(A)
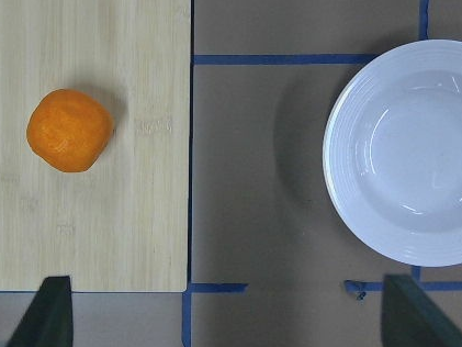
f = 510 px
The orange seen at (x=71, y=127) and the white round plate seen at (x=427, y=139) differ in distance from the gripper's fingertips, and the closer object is the orange.
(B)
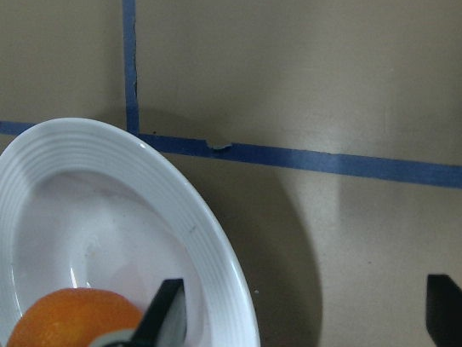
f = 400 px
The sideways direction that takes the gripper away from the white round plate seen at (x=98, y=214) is right.
